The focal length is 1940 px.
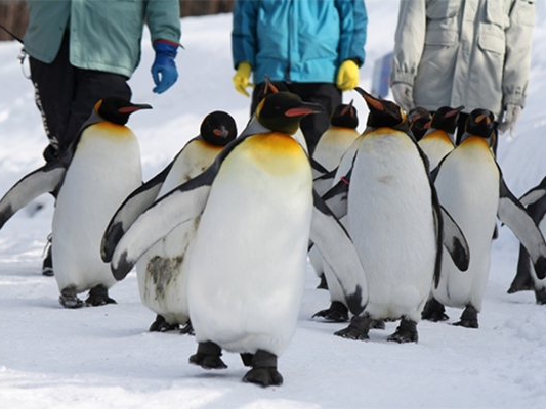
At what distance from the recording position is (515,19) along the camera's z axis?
10.6 metres

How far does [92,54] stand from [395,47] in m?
1.70

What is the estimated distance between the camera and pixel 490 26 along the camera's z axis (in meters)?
10.4

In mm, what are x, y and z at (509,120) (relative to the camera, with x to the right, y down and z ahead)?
(1302, -465, 10680)

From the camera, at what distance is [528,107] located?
2112 cm

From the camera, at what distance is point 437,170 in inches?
334

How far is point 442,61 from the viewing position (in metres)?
10.6

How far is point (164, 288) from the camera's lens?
6.64 meters

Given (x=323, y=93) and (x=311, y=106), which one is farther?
(x=323, y=93)

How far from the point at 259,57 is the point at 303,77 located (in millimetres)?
411

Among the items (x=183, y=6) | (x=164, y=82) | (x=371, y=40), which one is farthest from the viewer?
(x=183, y=6)

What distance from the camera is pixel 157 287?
263 inches

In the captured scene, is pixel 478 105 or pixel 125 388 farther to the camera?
pixel 478 105

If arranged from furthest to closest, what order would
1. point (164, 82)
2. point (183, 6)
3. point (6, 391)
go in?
point (183, 6), point (164, 82), point (6, 391)

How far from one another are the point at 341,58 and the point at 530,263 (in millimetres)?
1811

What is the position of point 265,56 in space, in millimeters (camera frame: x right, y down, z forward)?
(-41, -847, 11110)

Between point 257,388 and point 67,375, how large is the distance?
1.72 ft

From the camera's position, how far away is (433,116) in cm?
974

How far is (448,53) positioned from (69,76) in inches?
81.9

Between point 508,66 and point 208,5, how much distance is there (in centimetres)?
3061

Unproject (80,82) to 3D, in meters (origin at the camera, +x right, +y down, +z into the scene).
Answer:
(-0.99, -0.63, 10.01)

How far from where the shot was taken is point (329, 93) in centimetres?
1117
